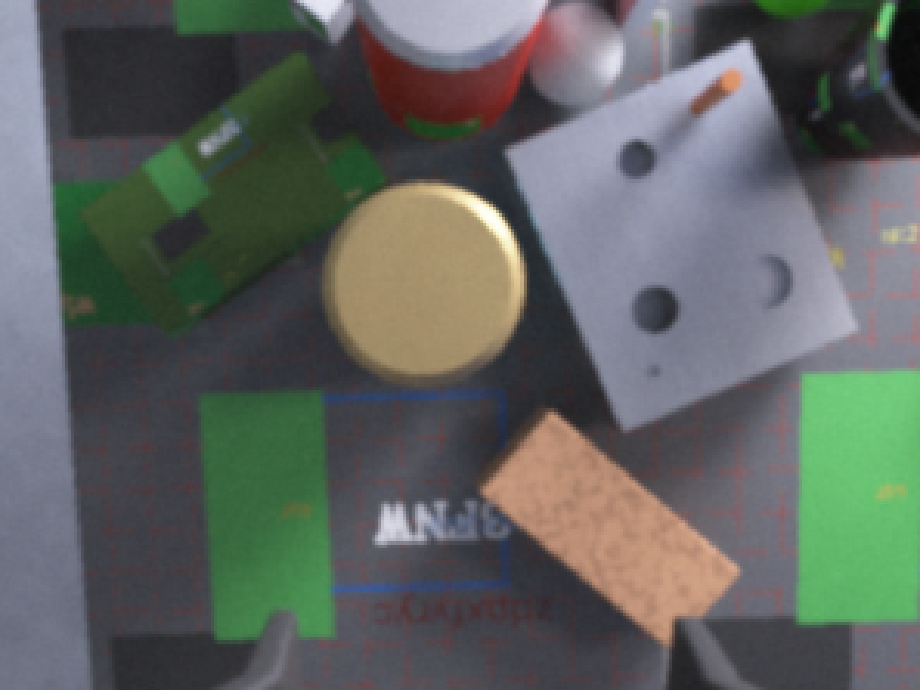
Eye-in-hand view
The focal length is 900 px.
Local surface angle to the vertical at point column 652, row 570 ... 90 deg
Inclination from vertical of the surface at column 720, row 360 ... 90 deg
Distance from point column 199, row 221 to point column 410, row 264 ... 5 in
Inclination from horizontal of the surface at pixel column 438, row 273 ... 0 deg
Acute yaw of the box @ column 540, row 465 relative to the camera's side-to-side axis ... 40 deg
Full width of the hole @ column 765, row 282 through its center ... 1 in
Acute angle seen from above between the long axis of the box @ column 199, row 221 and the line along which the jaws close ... 36 deg
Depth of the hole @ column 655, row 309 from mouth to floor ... 1 in
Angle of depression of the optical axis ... 88 deg
